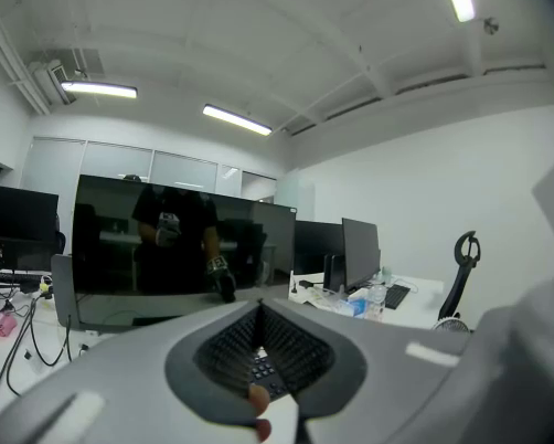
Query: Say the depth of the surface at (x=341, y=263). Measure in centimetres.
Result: 102.1
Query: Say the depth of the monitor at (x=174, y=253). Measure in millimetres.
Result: 344
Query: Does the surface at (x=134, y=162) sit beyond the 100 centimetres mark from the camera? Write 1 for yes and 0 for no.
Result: 1
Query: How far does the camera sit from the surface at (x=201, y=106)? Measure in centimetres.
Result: 255.8
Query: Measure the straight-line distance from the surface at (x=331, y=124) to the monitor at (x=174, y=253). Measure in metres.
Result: 3.644
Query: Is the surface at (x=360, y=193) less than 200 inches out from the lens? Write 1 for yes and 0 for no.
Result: 1
